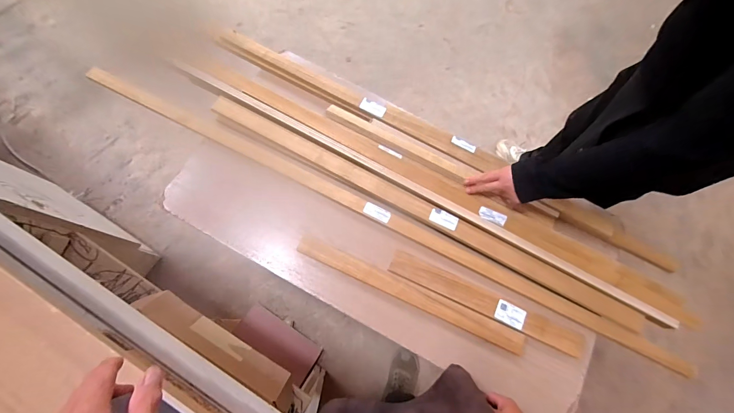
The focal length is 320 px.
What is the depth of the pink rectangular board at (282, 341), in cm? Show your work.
Edge pixels: (242, 318), (312, 370)
True size ≈ 30.8 cm
Size in the image = √((312 − 242)² + (370 − 318)²) = 87 px
Depth = focal length × true size ÷ size in the image = 320 × 30.8 ÷ 87 = 113.3 cm
